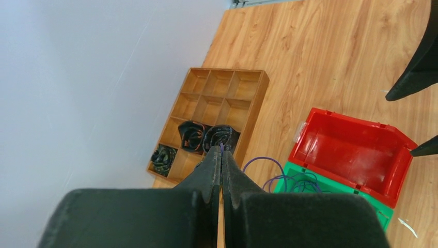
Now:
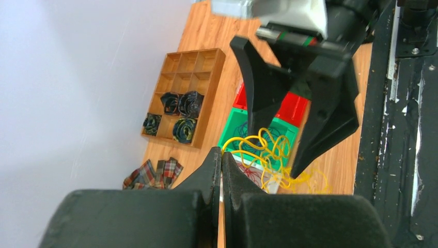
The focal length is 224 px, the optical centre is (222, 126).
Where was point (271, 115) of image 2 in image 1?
moved
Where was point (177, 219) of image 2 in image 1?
on the gripper
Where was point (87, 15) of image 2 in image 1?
[93, 9]
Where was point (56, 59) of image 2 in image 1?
[39, 66]
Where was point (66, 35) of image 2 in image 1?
[59, 33]
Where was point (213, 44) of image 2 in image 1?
[251, 63]
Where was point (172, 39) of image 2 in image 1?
[198, 50]
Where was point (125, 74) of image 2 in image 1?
[136, 92]
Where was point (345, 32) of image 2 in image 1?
moved
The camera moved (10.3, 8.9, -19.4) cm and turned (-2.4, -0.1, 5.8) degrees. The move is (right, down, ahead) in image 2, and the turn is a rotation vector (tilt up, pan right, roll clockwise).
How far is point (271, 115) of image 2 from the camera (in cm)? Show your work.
Match in image 1: it moved, so can't triangulate
Depth by eye ~ 25.2 cm
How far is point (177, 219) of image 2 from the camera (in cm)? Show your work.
Match in image 1: it moves with the camera, so can't triangulate
Depth by eye ~ 3.2 cm
